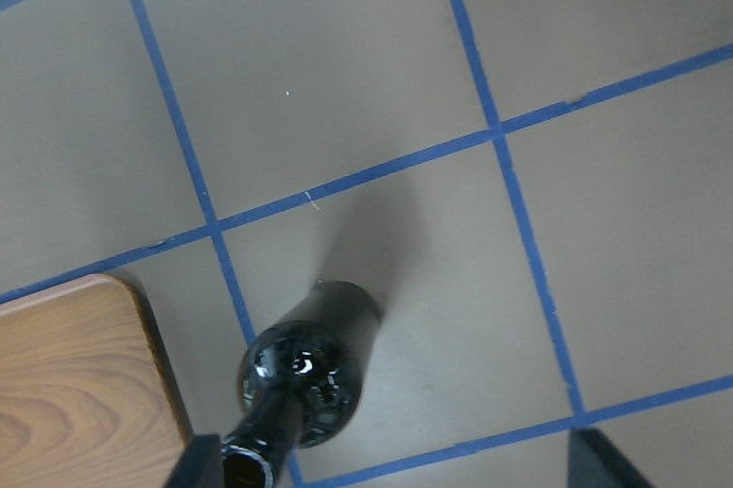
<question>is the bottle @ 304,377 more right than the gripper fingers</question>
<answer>no</answer>
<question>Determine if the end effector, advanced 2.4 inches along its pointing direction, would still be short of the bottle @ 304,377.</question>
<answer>yes</answer>
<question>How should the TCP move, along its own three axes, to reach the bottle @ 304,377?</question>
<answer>1.4 inches to the left, 1.1 inches down and 5.4 inches forward</answer>
